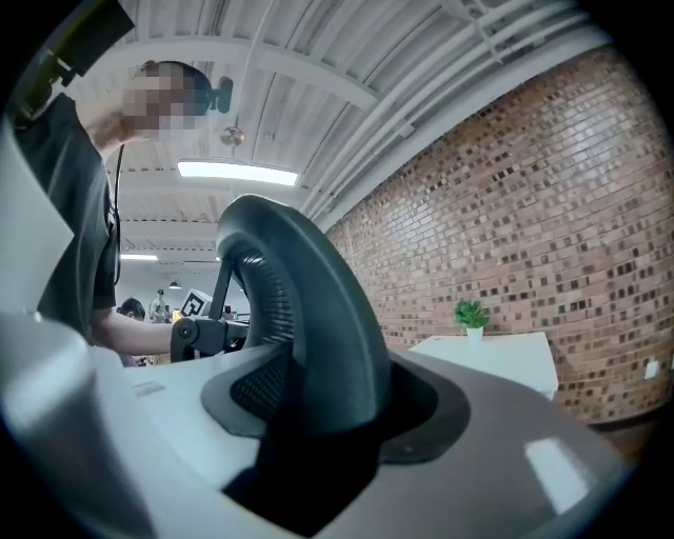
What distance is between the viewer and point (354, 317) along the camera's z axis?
0.062m

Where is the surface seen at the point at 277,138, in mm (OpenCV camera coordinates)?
(-898, -1923, 1902)

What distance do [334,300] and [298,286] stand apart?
0.066ft

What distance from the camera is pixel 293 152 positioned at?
2188 millimetres

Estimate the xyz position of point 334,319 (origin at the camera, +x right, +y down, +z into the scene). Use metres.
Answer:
(-0.001, 0.022, 0.066)

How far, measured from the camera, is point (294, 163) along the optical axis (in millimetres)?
2404

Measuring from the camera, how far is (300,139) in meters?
1.987

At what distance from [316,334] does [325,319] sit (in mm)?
10

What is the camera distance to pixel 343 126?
1.838 meters

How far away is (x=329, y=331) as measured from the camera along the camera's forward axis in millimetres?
68

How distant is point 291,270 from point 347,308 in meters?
0.033

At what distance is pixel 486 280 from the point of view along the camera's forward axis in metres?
1.192

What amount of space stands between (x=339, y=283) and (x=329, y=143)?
2816 millimetres

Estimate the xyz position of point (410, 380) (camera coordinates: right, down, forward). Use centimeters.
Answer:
(3.4, 5.3, 6.2)

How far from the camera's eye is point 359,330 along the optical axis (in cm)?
6.2

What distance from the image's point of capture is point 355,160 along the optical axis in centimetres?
204.3
